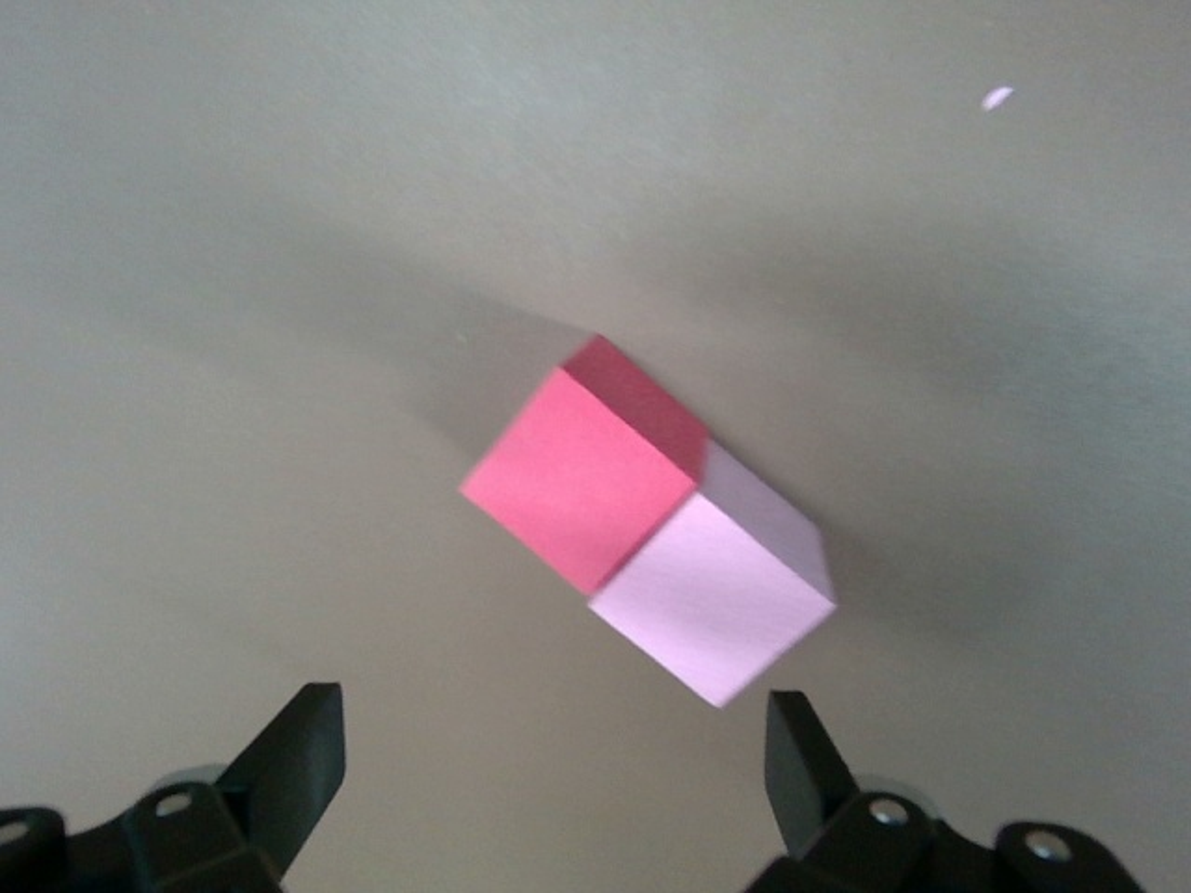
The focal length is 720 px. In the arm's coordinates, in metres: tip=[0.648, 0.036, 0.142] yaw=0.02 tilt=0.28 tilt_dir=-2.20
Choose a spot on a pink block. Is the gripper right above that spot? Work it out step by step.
Pink block: pixel (726, 586)
Spot straight below the gripper: (615, 555)
Gap right in the picture: about 0.038 m
Gap up in the picture: about -0.009 m
Picture right, in the arm's axes = (cos(yaw), sin(yaw)) = (cos(0.02), sin(0.02)) = (1.000, 0.020)
Picture up, in the arm's axes = (-sin(yaw), cos(yaw)) = (-0.020, 1.000)
Move = gap right * picture right + gap up * picture up = 0.038 * (1.000, 0.020) + (-0.009) * (-0.020, 1.000) = (0.038, -0.008) m
Goal = tip + move = (0.648, 0.036) + (0.038, -0.008) = (0.686, 0.028) m
Distance to move = sqrt(0.038^2 + (-0.008)^2) = 0.039 m
Lined up (within 0.02 m)? 0.039 >= 0.02, so no
